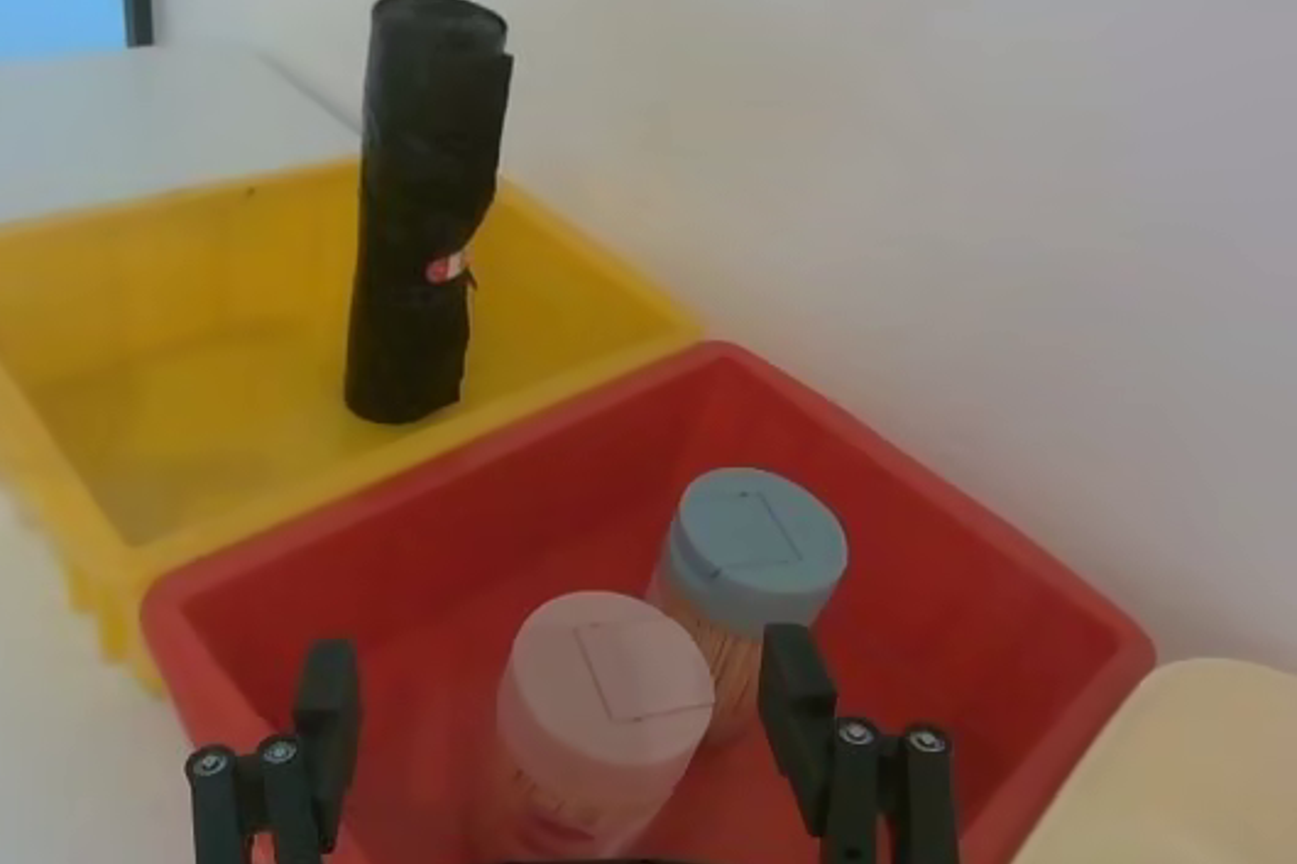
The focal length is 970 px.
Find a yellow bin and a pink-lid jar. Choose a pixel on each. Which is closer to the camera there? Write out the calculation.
Yellow bin: at (140, 356), depth ≈ 41.0 cm
Pink-lid jar: at (603, 693), depth ≈ 22.5 cm
Compare the depths: 22.5 < 41.0
Closer to the camera: pink-lid jar
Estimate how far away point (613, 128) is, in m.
0.467
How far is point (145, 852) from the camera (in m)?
0.261
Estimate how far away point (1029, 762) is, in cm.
24.6
